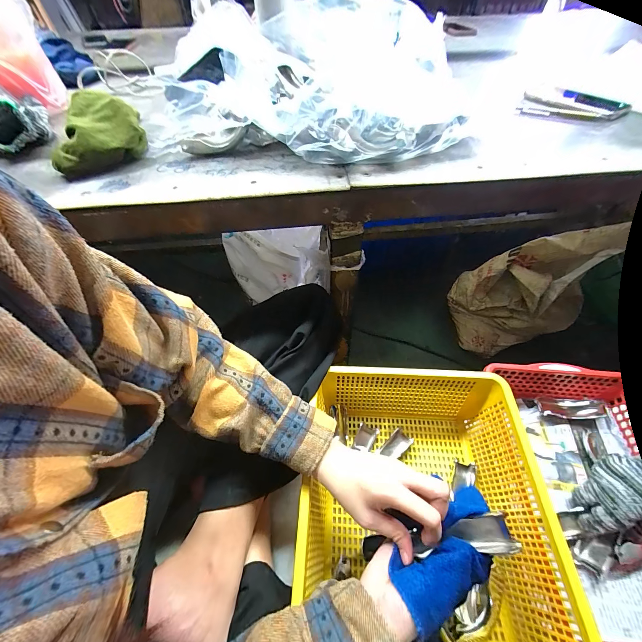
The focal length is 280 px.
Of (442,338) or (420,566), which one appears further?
(442,338)

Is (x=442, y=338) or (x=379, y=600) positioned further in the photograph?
(x=442, y=338)

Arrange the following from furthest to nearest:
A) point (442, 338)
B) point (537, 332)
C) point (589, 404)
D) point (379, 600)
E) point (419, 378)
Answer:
point (442, 338) → point (537, 332) → point (589, 404) → point (419, 378) → point (379, 600)

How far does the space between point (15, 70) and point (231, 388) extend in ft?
2.194

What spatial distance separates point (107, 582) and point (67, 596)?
2.8 cm

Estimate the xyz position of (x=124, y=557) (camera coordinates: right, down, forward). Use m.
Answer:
(-0.158, 0.190, 0.223)

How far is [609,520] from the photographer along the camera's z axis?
1.258 ft

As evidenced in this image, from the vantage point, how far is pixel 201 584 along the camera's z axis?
320 mm

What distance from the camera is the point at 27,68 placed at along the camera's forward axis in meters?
0.484

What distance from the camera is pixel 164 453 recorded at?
407 millimetres

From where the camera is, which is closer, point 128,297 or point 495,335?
point 128,297

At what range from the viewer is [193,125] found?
419mm

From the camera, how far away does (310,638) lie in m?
0.249

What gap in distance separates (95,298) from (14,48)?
600 millimetres

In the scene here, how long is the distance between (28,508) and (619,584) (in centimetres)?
69.0

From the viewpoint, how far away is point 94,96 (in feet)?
1.282

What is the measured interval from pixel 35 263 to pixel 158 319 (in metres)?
0.136

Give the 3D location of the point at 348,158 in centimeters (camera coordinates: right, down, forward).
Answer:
(3.8, -21.7, 37.2)

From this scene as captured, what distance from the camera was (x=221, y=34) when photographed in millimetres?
788

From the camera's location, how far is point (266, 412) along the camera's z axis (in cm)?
35.1

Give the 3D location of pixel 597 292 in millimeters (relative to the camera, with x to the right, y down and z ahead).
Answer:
(1155, -120, 1160)

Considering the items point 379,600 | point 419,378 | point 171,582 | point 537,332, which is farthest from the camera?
point 537,332

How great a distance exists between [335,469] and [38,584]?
24.9 cm
